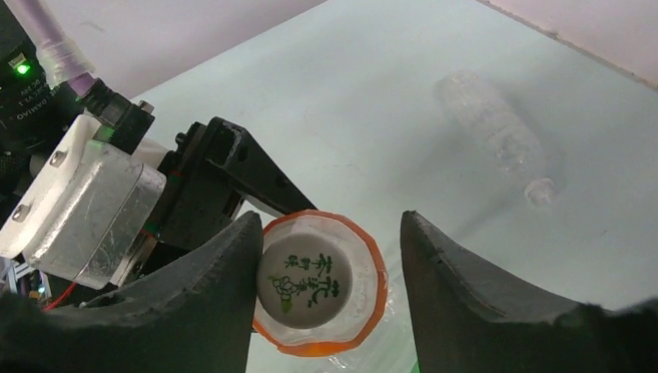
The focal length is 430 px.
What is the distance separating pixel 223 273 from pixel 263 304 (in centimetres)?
3.1

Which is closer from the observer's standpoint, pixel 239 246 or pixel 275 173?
pixel 239 246

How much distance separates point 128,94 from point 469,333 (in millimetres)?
827

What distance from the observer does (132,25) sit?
0.70m

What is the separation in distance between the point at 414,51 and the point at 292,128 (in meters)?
0.25

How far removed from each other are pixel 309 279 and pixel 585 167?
20.05 inches

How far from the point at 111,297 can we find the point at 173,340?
0.70 inches

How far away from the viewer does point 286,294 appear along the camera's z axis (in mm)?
128

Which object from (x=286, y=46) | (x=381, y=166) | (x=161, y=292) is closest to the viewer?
(x=161, y=292)

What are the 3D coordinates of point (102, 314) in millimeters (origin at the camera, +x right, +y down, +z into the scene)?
(-35, 20, 68)

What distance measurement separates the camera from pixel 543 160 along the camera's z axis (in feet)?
1.59

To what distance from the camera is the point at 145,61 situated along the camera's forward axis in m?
0.76

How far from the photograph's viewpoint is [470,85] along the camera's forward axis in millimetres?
609

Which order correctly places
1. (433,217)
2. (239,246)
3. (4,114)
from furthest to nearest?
(433,217) → (4,114) → (239,246)

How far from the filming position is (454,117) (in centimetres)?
60.2

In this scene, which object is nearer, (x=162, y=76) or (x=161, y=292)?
(x=161, y=292)

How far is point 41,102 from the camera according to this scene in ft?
0.62

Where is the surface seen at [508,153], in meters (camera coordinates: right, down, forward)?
(0.208, -0.038, 0.496)

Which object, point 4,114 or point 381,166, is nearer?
point 4,114

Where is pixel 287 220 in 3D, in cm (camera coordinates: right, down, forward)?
(-1.7, 1.4, 18.3)

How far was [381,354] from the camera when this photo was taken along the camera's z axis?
0.43 meters

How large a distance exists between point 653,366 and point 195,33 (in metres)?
0.84

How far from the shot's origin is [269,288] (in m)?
0.13
